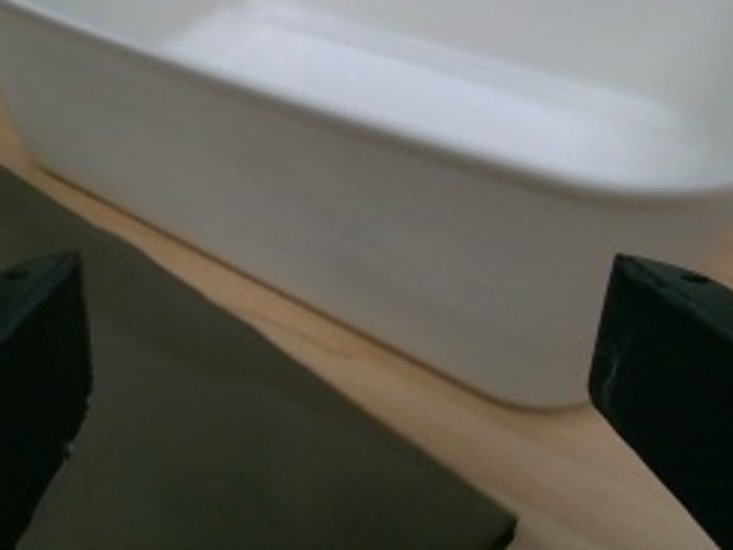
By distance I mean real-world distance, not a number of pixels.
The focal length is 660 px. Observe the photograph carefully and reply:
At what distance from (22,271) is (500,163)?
0.300 feet

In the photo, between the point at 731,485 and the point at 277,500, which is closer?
the point at 731,485

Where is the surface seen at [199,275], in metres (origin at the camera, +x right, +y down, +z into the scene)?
(-0.061, 0.000, 0.232)

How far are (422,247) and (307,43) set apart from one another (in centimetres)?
22.3

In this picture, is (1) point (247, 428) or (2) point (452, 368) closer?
(1) point (247, 428)

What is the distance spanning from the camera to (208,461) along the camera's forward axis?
16.8 cm

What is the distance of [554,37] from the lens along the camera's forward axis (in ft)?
1.02

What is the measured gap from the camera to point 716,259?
24.9cm

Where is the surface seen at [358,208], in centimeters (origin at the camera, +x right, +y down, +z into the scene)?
(-0.2, -1.7, 16.7)

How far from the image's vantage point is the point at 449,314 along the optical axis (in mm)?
183

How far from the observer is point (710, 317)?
0.08m

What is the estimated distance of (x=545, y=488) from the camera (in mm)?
186

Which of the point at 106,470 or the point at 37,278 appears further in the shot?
the point at 106,470

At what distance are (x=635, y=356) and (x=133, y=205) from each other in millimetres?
193

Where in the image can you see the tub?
(422,112)

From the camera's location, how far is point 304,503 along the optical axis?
160mm

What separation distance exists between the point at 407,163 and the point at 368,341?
0.08 metres

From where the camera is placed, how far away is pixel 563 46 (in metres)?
0.31
